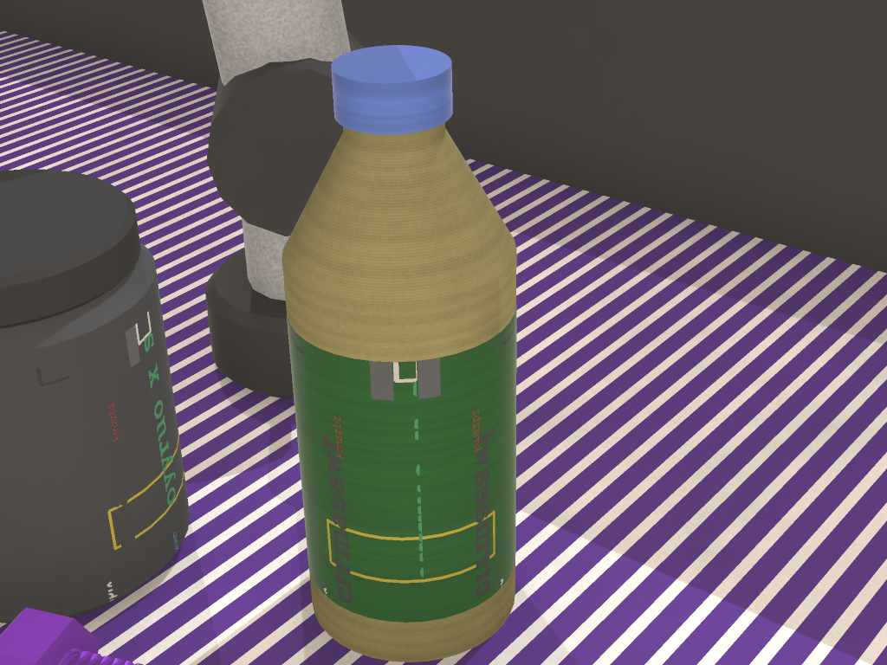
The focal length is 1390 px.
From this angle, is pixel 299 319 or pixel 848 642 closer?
pixel 299 319

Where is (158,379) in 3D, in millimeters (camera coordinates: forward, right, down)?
(411, -85, 14)

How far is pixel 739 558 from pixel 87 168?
43.9cm

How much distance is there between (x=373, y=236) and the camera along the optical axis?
1.126 ft

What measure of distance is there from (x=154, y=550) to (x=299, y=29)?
181 millimetres

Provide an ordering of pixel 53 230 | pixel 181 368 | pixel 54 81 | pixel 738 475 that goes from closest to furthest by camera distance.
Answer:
1. pixel 53 230
2. pixel 738 475
3. pixel 181 368
4. pixel 54 81

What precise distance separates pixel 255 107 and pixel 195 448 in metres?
0.124

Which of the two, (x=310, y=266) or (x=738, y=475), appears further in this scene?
(x=738, y=475)

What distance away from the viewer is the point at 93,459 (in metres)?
0.394

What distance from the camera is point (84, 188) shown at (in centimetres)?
41.4

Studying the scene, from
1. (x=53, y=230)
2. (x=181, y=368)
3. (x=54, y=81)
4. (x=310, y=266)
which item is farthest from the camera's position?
(x=54, y=81)

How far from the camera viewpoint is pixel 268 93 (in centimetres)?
47.0

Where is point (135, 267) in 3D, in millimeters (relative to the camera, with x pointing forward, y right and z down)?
(401, -89, -19)

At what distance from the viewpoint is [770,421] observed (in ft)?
1.661

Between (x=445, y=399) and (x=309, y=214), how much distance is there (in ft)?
0.194

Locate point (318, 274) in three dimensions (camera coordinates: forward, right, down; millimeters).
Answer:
(350, -32, -15)

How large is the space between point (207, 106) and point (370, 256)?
498 millimetres

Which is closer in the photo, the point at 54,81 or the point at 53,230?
the point at 53,230

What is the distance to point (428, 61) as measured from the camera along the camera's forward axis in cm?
34.6

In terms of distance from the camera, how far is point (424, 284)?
0.344 metres

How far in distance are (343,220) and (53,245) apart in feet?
0.290

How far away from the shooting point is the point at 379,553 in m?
0.382

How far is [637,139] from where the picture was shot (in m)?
0.668
